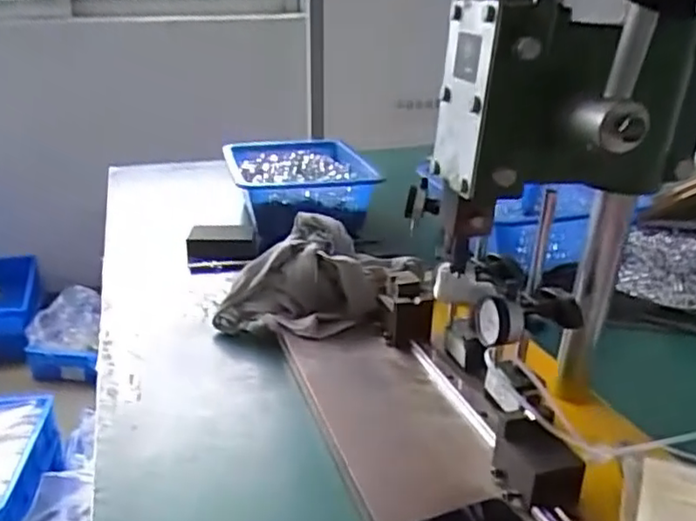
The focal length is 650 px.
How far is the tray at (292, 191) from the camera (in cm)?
114.9
